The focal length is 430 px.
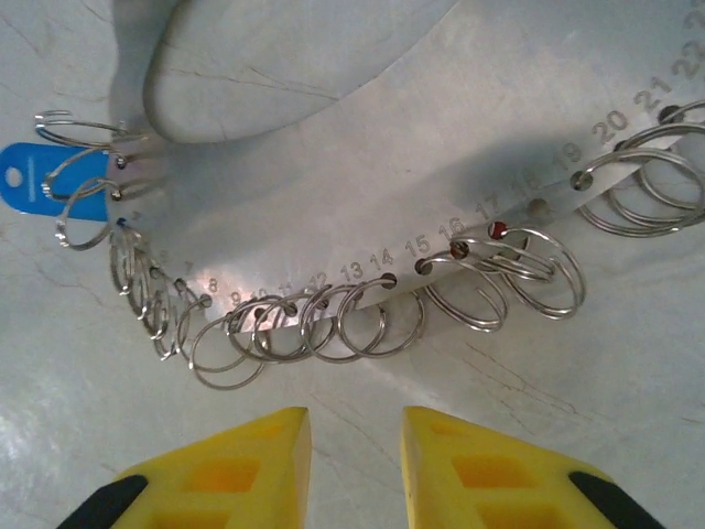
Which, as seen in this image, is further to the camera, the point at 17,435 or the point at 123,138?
the point at 17,435

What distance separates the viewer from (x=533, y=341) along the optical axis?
0.106 m

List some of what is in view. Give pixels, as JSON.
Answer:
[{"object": "ring", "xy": [369, 314]}, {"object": "keyring", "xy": [389, 282]}]

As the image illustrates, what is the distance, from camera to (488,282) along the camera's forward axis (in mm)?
107

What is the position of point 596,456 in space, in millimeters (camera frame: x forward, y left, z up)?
(107, -62, -47)

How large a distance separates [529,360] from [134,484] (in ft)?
0.292

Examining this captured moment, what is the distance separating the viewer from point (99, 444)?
0.538 ft

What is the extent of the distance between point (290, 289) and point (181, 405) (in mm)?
61

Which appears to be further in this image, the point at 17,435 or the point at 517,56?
the point at 17,435

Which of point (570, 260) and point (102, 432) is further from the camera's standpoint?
point (102, 432)

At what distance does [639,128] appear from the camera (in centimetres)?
9.1

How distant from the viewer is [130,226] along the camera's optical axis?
0.135m

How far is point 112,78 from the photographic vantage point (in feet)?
0.429

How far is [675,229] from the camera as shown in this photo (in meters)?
0.092

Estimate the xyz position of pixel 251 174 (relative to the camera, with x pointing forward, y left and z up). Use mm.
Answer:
(122, 27, 26)

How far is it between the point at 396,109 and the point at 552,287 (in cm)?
5.7

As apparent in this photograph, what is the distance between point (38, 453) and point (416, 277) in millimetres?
176

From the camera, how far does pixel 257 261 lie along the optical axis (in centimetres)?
12.6
